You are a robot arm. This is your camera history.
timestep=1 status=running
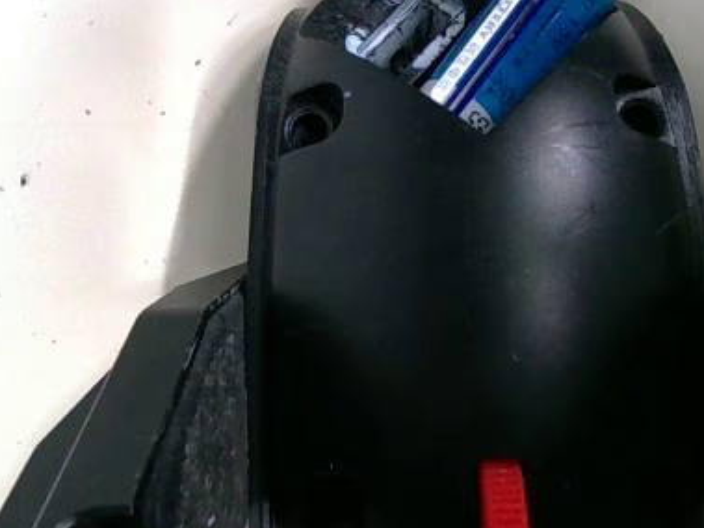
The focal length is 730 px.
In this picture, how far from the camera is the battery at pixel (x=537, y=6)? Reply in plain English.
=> 8.9 cm or so.
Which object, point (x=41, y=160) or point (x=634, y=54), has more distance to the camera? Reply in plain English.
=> Point (x=41, y=160) is farther.
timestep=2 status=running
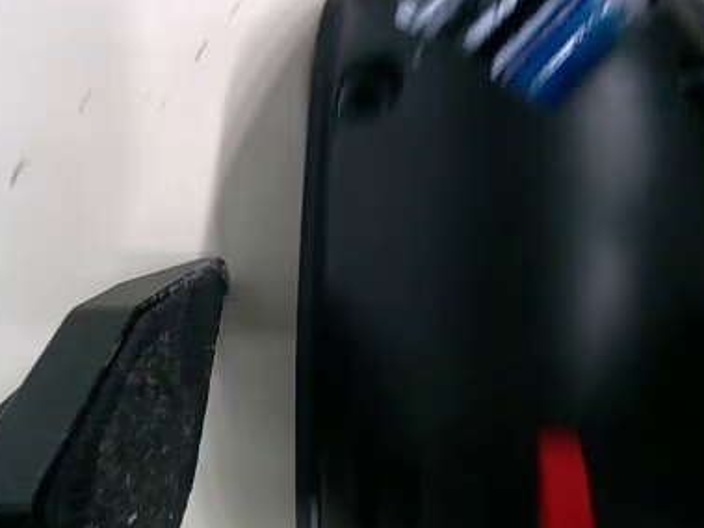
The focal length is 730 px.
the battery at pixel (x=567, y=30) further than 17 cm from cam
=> no
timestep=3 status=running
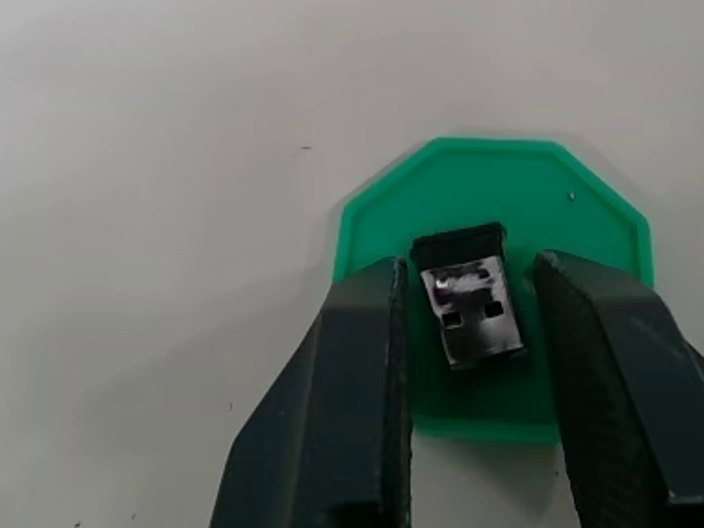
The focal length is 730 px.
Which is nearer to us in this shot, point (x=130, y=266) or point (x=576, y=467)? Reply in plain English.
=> Going with point (x=576, y=467).
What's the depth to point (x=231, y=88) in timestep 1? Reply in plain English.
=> 11.5 cm or so.
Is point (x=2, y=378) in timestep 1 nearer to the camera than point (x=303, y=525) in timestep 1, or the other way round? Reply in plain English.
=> Point (x=303, y=525) in timestep 1 sits closer.
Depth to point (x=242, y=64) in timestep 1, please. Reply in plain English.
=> 11.6 cm.
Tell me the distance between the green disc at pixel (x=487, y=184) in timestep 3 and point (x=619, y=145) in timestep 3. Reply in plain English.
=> Approximately 2.3 cm.
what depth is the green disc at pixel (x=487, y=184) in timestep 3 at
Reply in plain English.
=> The green disc at pixel (x=487, y=184) in timestep 3 sits about 11.1 cm away.
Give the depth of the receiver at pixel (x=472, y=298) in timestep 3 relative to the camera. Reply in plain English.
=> Roughly 9.9 cm.
